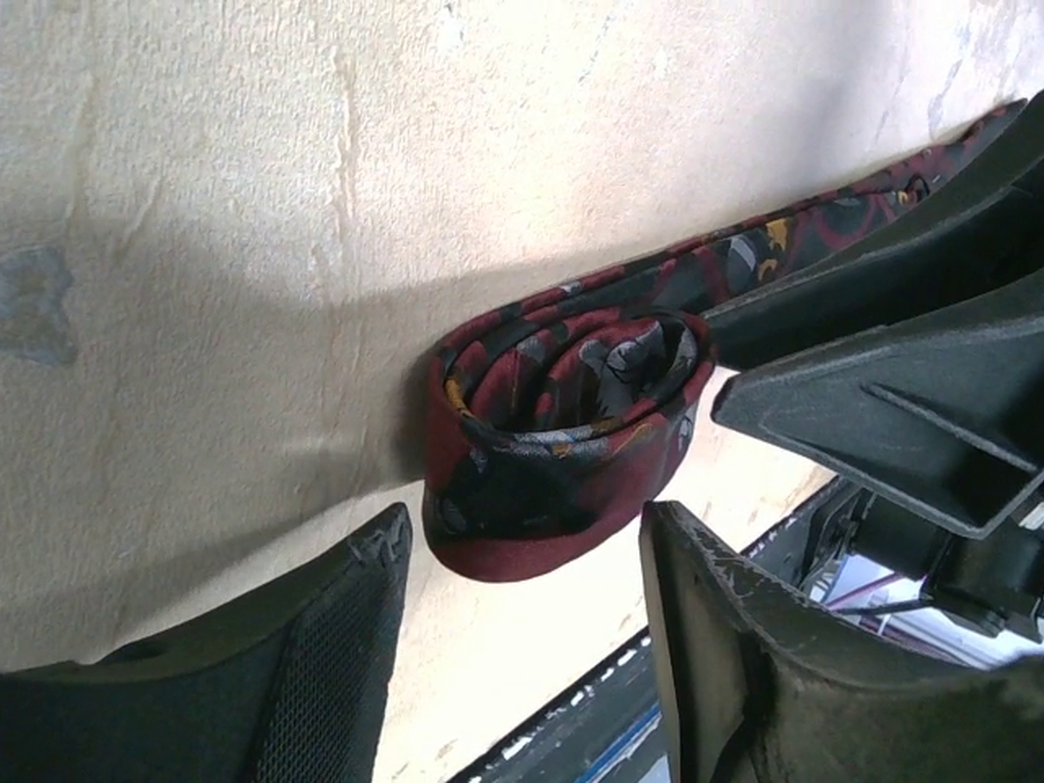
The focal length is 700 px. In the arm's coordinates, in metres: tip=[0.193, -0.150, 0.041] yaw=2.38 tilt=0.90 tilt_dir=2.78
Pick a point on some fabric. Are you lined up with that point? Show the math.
Fabric: pixel (568, 376)
Going straight down, the gripper lands at: (539, 516)
Offset right in the image ≈ 0.027 m
Offset up in the image ≈ 0.018 m
Image right, in the arm's axes = (cos(yaw), sin(yaw)) = (cos(2.38), sin(2.38)) = (-0.724, 0.690)
Image up, in the arm's axes = (-sin(yaw), cos(yaw)) = (-0.690, -0.724)
Move = offset right * image right + offset up * image up = 0.027 * (-0.724, 0.690) + 0.018 * (-0.690, -0.724) = (-0.032, 0.006) m
New position = tip + move = (0.193, -0.150) + (-0.032, 0.006) = (0.161, -0.144) m
Distance to move = sqrt((-0.032)^2 + 0.006^2) = 0.033 m
Lined up (within 0.02 m)? 0.033 >= 0.02, so no
